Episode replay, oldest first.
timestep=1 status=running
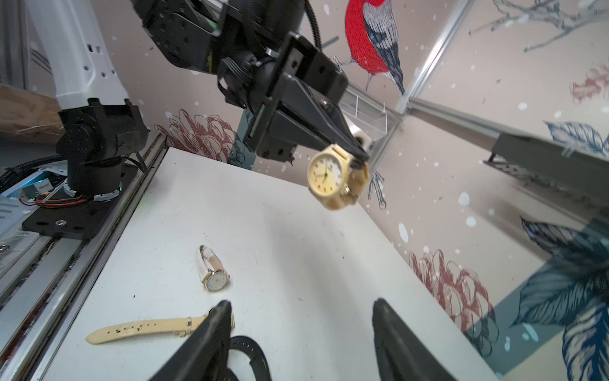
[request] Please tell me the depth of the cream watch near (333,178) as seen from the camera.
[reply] 0.156 m.
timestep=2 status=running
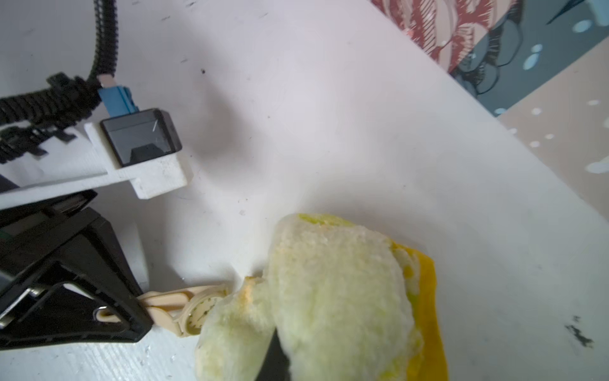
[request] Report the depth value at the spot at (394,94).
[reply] 0.270 m.
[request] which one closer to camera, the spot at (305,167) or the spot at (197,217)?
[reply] The spot at (197,217).
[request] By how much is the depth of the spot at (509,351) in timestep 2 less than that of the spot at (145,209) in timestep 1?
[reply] 0.192 m.
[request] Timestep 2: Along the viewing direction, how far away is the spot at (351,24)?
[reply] 0.296 m.
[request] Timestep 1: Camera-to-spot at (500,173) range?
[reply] 0.544 m.
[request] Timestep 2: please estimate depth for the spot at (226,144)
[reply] 0.218 m.
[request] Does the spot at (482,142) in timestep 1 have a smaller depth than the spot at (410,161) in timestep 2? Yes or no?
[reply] No.
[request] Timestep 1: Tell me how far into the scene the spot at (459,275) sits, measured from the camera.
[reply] 0.567 m.
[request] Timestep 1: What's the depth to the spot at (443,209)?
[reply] 0.640 m.
